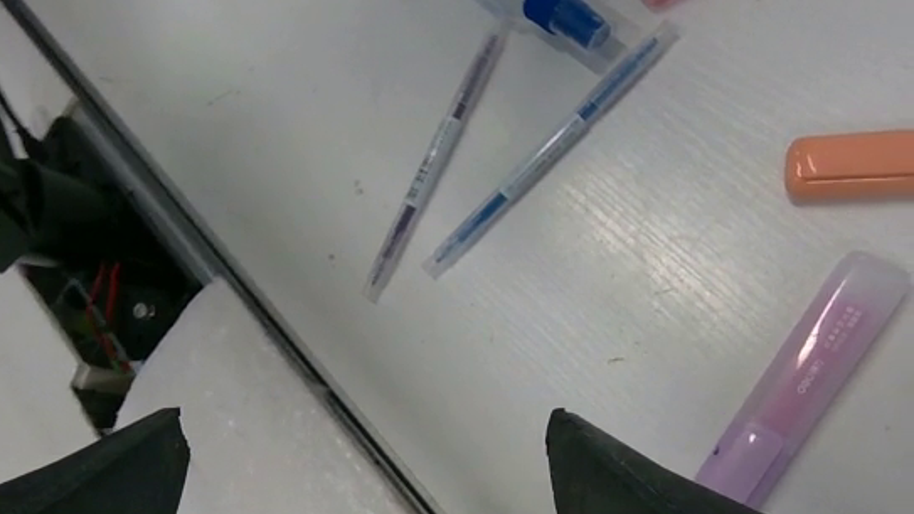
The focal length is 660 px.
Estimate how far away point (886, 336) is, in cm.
24.1
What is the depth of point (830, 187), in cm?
24.4
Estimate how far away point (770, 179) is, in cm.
26.4
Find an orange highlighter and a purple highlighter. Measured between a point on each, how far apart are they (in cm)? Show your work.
Orange highlighter: at (852, 165), depth ≈ 23.7 cm
Purple highlighter: at (805, 385), depth ≈ 24.2 cm
Difference across the image ≈ 8.1 cm
Depth difference = 24.2 - 23.7 = 0.5 cm
Straight-line distance = √(difference across the image² + depth difference²) = √(8.1² + 0.5²) = 8.1 cm
